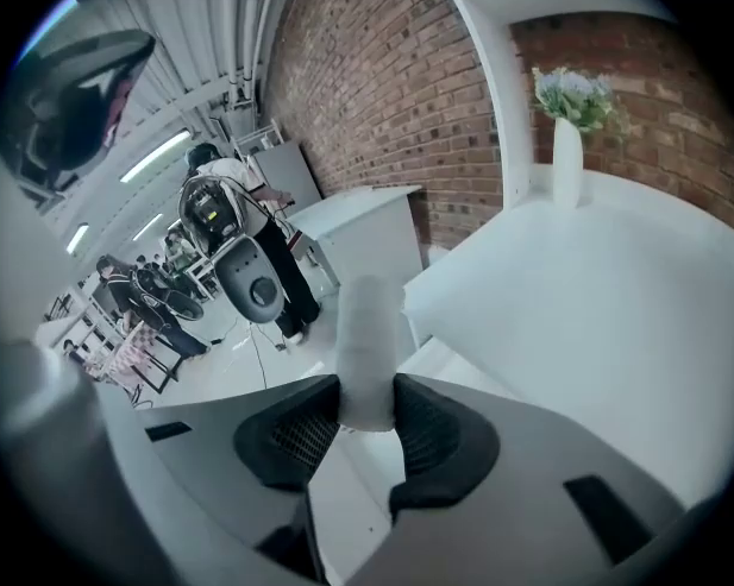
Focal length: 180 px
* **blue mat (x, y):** no blue mat visible
